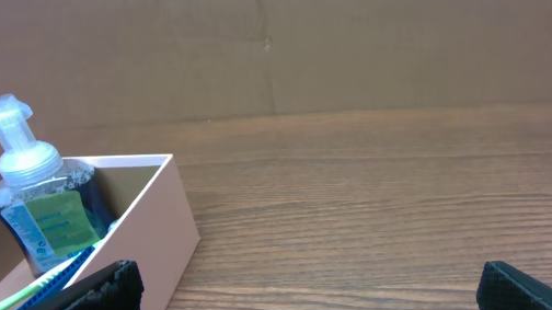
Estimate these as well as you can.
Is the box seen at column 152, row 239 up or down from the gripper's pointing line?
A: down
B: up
A
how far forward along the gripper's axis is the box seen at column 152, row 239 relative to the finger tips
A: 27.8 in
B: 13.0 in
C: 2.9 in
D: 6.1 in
D
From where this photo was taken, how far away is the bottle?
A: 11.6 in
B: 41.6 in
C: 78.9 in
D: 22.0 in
A
